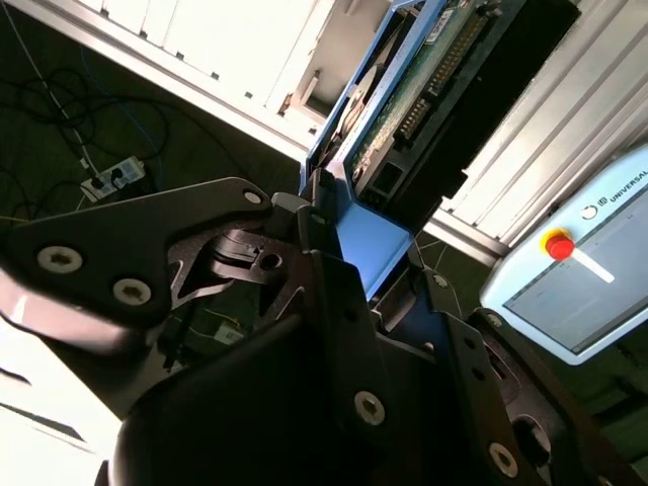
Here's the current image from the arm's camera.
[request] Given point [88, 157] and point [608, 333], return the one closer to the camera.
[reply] Point [608, 333].
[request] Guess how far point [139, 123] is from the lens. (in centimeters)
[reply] Roughly 128.7 centimetres.
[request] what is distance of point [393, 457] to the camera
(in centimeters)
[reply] Roughly 6.7 centimetres.
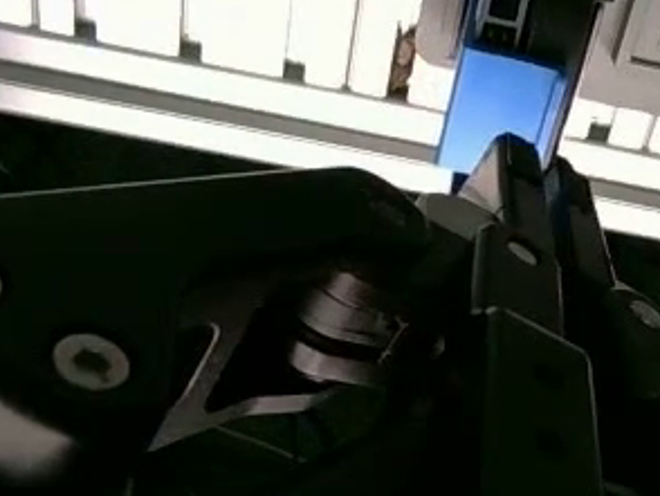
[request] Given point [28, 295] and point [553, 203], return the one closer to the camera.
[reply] Point [28, 295].
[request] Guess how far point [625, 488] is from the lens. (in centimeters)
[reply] Roughly 9.6 centimetres.
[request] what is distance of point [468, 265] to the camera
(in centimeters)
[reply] Roughly 11.7 centimetres.
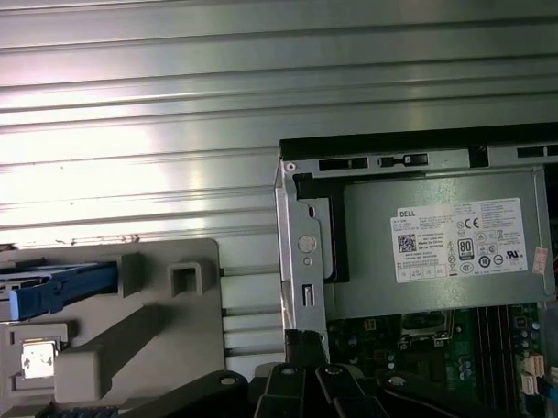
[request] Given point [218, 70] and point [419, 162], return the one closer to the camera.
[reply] Point [419, 162].
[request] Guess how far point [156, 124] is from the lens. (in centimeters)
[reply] Roughly 36.7 centimetres.
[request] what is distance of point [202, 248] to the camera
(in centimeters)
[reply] Roughly 35.8 centimetres.
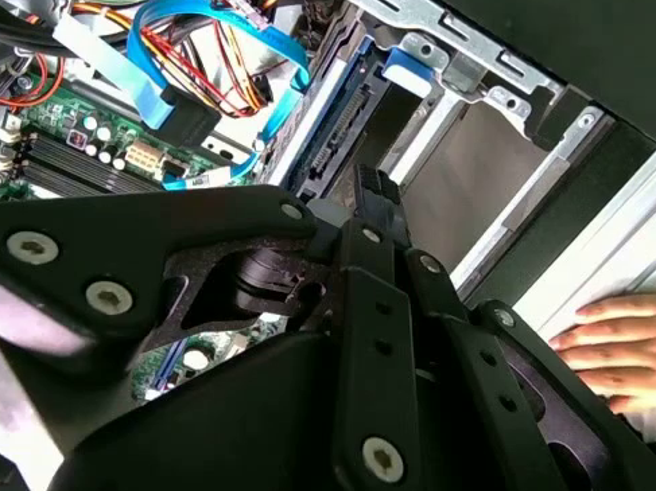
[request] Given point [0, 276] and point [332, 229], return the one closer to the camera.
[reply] Point [0, 276].
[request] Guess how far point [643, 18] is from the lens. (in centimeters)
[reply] Roughly 15.9 centimetres.
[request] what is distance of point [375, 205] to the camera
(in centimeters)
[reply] Roughly 15.1 centimetres.
